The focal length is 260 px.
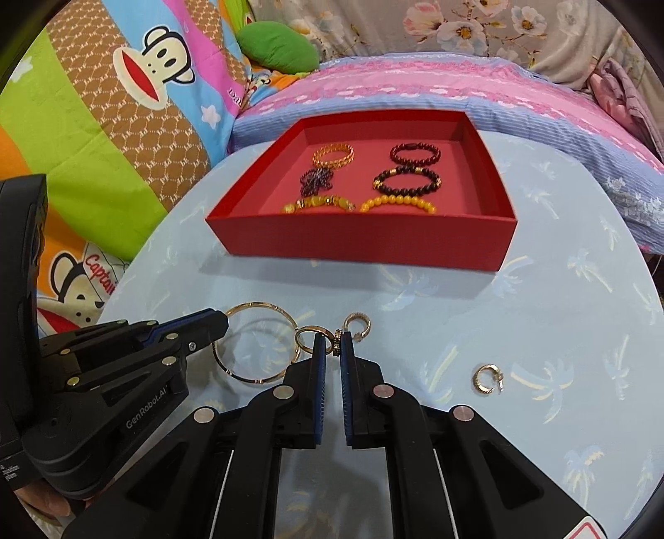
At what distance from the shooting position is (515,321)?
0.456ft

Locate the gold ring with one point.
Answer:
[310, 338]

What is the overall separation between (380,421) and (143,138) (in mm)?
488

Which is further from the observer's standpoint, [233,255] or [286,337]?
[233,255]

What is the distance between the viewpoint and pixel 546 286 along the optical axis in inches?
5.72

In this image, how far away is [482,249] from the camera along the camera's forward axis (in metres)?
0.150

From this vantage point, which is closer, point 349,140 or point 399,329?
point 399,329

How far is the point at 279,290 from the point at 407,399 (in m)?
0.148

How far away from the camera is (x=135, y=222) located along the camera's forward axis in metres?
0.312

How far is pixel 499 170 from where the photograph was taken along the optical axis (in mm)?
236

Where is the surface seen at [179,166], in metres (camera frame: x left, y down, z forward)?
(0.270, -0.197, 0.363)

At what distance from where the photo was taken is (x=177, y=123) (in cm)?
34.1

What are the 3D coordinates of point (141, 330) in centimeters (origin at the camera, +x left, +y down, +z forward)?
(11.5, 3.1, 12.0)

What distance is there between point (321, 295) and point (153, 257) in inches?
10.02

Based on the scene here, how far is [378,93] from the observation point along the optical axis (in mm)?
403

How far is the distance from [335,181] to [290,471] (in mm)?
277

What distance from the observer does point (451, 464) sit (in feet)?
0.170

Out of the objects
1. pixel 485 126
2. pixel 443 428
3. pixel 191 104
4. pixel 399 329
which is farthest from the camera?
pixel 191 104
